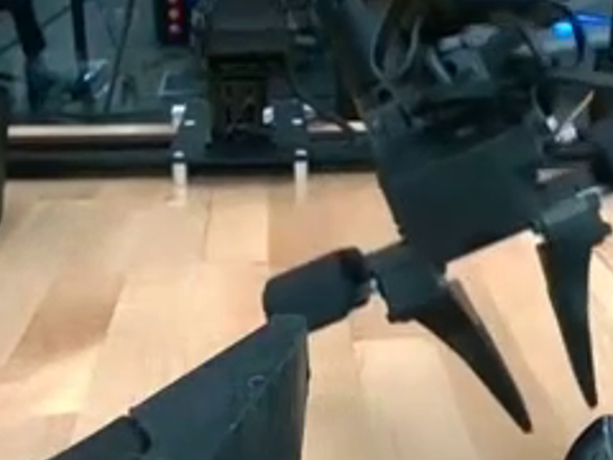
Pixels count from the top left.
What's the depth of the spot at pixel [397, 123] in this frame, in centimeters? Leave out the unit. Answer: 32.5
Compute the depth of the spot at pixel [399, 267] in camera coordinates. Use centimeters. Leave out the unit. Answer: 33.8
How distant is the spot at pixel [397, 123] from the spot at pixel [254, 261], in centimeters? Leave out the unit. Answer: 28.4
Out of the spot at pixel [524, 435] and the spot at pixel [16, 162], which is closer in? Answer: spot at pixel [524, 435]
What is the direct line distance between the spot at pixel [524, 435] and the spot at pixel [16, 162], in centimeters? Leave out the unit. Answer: 55.5
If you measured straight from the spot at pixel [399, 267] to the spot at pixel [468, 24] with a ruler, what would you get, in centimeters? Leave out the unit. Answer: 10.2
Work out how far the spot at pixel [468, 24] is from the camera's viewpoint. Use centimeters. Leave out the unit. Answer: 29.2
